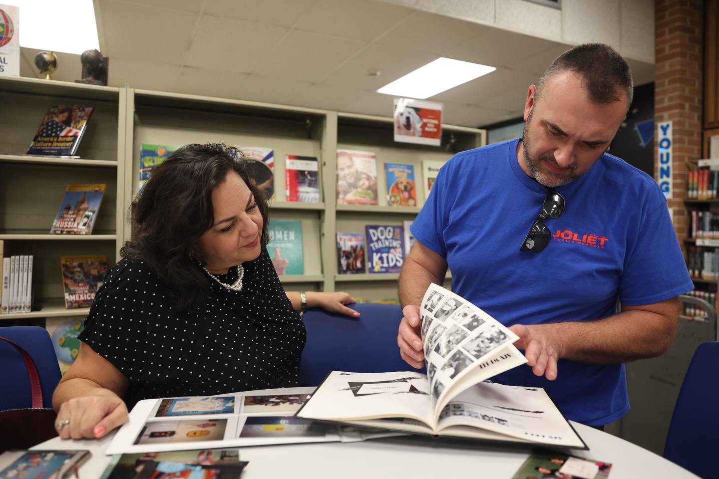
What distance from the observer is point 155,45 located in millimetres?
5070

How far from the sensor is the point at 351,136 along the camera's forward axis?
3.16 m

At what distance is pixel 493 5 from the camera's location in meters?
4.52

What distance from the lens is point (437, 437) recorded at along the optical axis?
801mm

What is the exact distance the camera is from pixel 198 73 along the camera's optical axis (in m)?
5.91

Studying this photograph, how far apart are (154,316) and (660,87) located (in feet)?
20.1

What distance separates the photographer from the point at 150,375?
1136 millimetres

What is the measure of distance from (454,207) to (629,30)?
17.4 ft

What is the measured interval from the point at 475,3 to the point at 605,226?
155 inches

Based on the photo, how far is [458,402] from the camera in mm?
861

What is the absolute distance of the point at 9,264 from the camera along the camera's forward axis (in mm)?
2428

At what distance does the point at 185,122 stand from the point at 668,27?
17.7 ft

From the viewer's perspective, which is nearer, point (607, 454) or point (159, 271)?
point (607, 454)

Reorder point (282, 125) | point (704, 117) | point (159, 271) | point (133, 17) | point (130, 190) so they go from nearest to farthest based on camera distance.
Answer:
point (159, 271)
point (130, 190)
point (282, 125)
point (133, 17)
point (704, 117)

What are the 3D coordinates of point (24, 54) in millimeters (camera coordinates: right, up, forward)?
(-3937, 2181, 5570)

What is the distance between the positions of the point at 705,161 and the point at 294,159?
4220 mm

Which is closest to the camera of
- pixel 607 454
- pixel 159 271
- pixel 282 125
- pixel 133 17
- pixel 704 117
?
pixel 607 454

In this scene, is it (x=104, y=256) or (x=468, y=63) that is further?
(x=468, y=63)

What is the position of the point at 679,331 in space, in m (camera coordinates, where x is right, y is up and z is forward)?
(1.48, -0.42, 2.19)

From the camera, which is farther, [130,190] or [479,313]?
[130,190]

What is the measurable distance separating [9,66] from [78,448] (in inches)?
92.1

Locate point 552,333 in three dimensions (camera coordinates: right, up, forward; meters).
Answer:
(0.41, -0.20, 1.00)

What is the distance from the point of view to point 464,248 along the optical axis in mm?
1304
